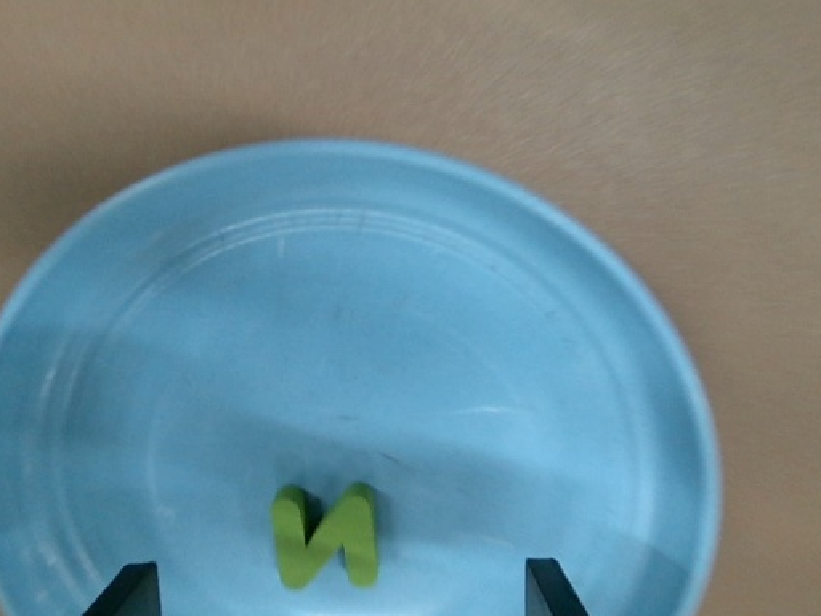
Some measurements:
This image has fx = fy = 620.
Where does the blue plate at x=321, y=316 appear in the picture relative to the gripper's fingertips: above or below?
above
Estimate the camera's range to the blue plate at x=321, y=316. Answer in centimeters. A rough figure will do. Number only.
17
